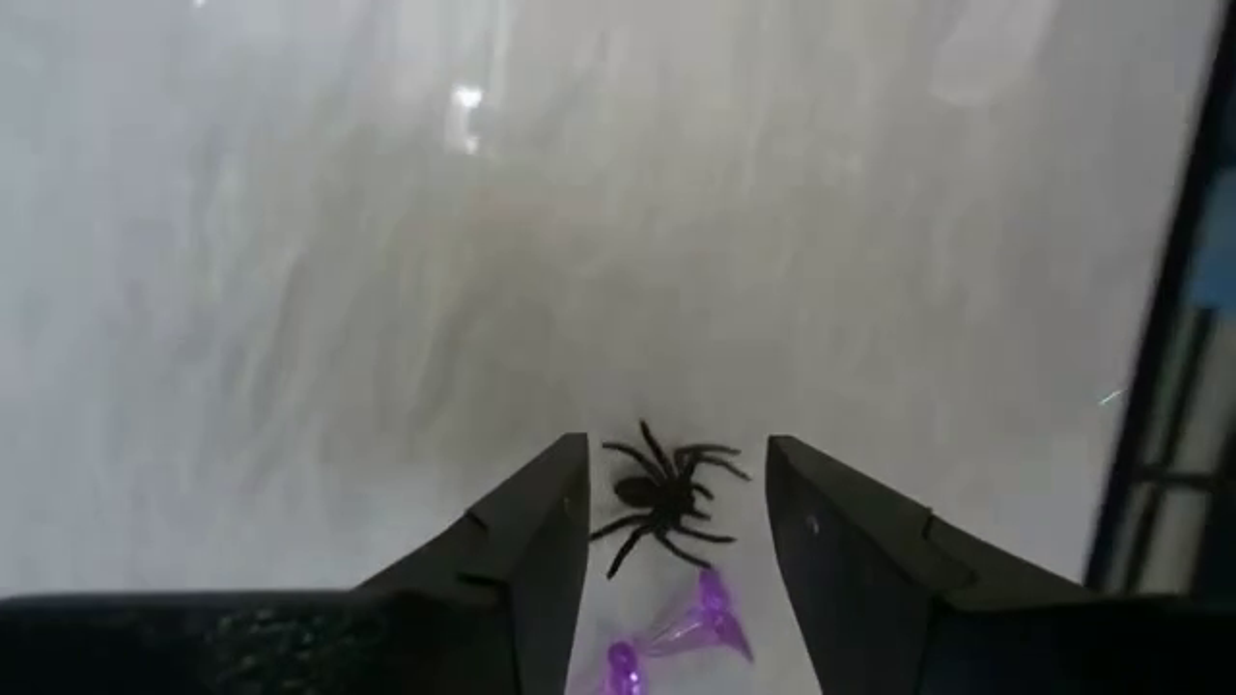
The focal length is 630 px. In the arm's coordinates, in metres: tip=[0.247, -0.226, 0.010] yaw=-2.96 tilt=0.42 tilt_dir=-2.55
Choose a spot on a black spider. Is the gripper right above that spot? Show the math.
Black spider: pixel (663, 491)
Where the gripper would land: (647, 439)
Gap right in the picture ≈ 0.003 m
Gap up in the picture ≈ -0.011 m
Picture right, in the arm's axes = (cos(yaw), sin(yaw)) = (cos(-2.96), sin(-2.96)) = (-0.984, -0.181)
Picture up, in the arm's axes = (-sin(yaw), cos(yaw)) = (0.181, -0.984)
Move = gap right * picture right + gap up * picture up = 0.003 * (-0.984, -0.181) + (-0.011) * (0.181, -0.984) = (-0.005, 0.010) m
Target = tip + move = (0.247, -0.226) + (-0.005, 0.010) = (0.242, -0.216) m
Distance to move = sqrt((-0.005)^2 + 0.010^2) = 0.011 m
Lined up (within 0.02 m)? 0.011 < 0.02, so yes
